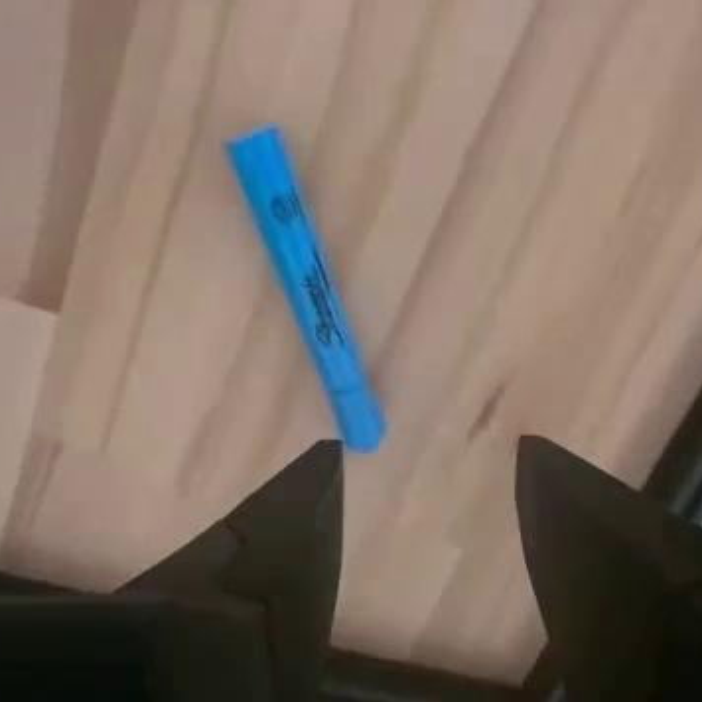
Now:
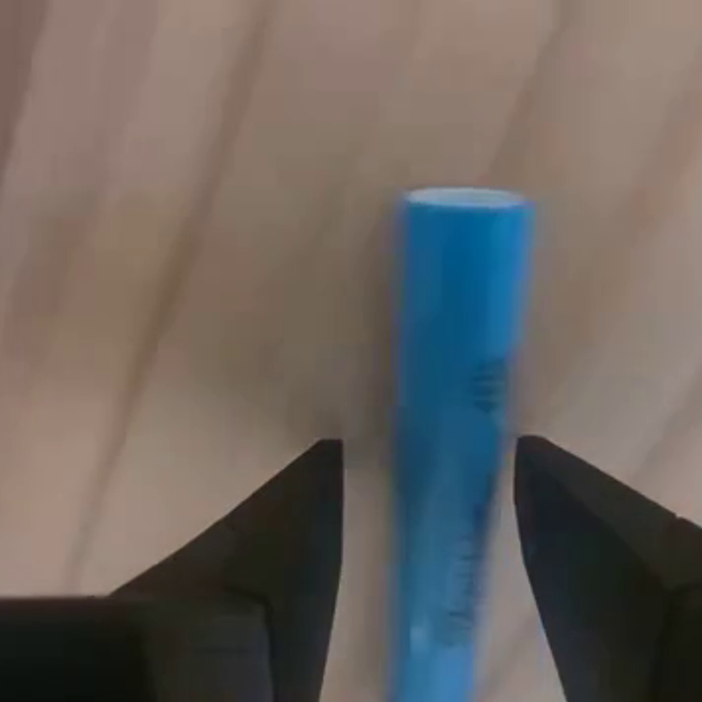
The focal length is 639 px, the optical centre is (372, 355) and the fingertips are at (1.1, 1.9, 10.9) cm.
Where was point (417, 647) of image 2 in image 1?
[322, 355]
